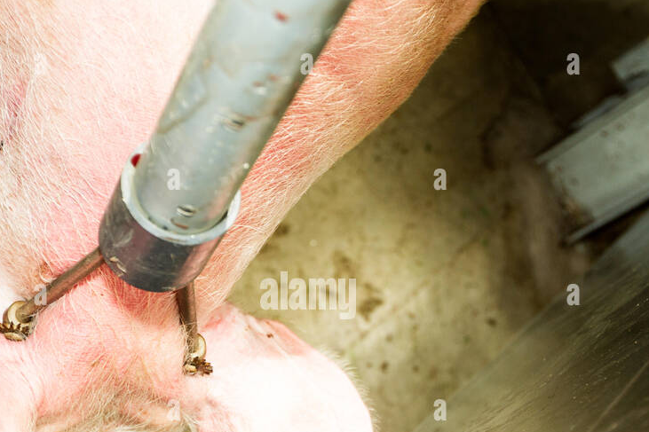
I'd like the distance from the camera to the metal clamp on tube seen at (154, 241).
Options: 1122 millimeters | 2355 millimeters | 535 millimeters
535 millimeters

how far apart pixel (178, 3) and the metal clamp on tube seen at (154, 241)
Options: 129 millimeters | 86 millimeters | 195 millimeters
195 millimeters

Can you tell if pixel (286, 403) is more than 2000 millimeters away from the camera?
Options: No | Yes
No

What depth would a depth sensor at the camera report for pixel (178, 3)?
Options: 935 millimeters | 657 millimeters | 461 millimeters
657 millimeters

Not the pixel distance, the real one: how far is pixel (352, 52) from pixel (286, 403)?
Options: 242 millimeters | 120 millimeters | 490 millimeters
242 millimeters

